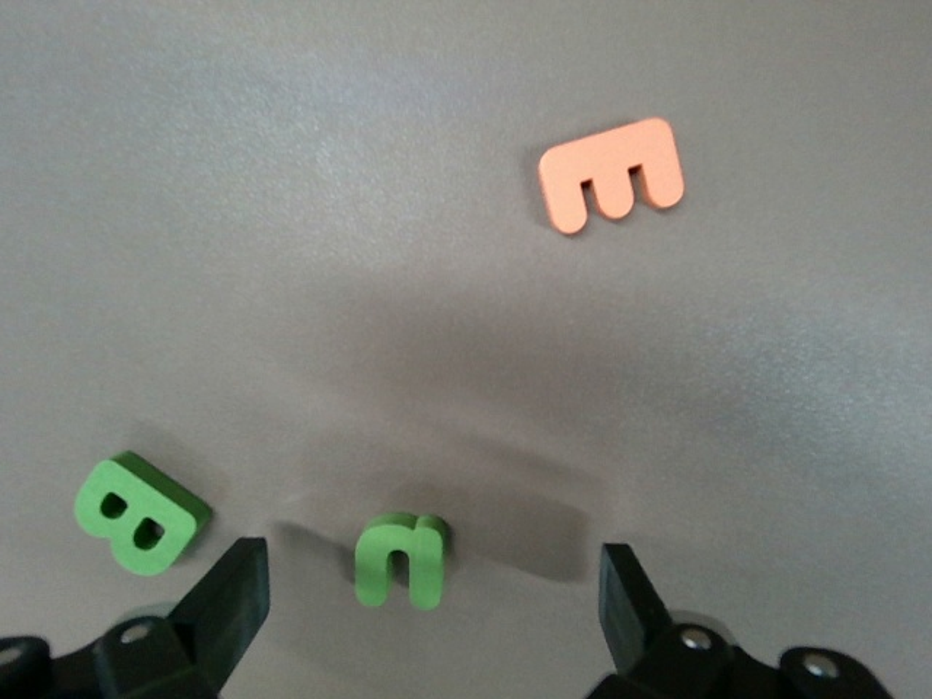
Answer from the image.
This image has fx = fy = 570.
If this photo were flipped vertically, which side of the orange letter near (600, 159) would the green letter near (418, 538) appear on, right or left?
Left.
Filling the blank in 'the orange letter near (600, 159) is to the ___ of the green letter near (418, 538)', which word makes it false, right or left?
Left.
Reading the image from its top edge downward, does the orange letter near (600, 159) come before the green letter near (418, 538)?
Yes.
